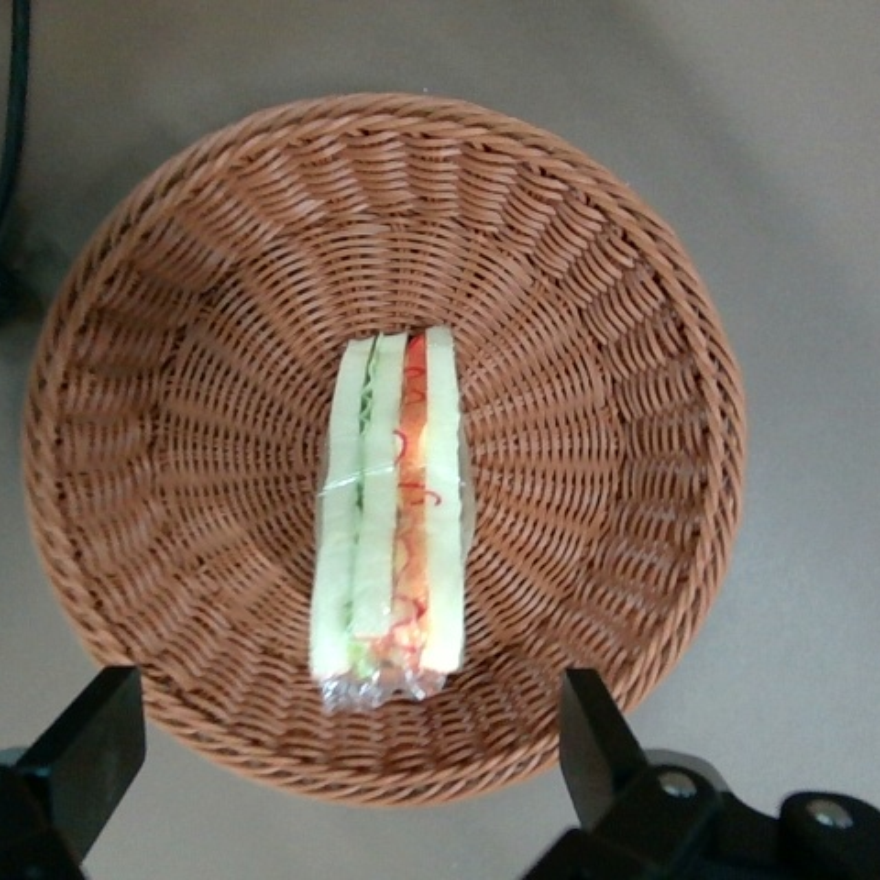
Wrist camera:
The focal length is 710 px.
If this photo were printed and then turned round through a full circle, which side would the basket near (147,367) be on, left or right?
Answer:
Left.
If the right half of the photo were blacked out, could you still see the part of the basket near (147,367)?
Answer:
Yes.
